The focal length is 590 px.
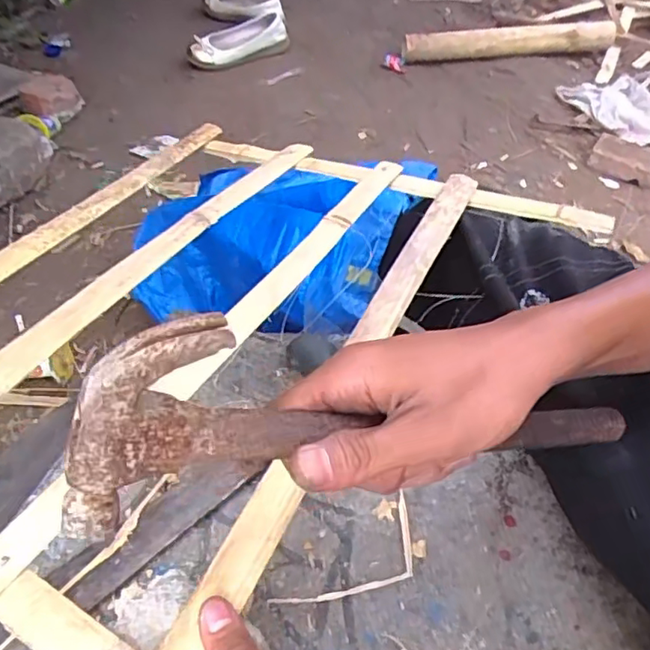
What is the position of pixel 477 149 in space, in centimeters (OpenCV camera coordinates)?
(32.4, -37.3, 125.5)

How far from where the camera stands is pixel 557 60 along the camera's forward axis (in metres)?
1.508

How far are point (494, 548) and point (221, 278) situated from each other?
522mm

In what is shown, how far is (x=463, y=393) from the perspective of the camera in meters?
0.251

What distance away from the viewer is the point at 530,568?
0.427 metres

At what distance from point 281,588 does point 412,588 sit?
0.300 feet

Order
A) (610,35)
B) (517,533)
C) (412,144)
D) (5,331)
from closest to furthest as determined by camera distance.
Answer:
(517,533)
(5,331)
(412,144)
(610,35)

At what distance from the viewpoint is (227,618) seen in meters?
0.303

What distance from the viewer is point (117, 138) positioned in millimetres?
1302

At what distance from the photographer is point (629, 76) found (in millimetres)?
1425

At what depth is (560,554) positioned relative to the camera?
0.434 metres

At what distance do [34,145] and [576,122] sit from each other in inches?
44.84

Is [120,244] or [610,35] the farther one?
[610,35]

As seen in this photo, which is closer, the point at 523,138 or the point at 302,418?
the point at 302,418

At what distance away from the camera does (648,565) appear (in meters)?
0.327

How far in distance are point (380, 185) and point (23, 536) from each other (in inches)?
16.94

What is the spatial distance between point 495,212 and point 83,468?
1.487ft

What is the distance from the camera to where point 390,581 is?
0.416m

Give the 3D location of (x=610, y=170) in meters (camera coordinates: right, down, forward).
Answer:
(0.588, -0.319, 1.217)

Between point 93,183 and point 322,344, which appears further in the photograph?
point 93,183

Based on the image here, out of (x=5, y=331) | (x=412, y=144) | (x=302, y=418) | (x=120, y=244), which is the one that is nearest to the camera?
(x=302, y=418)

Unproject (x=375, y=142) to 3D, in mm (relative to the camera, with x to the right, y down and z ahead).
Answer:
(112, -404, 1308)

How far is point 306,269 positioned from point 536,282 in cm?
19.5
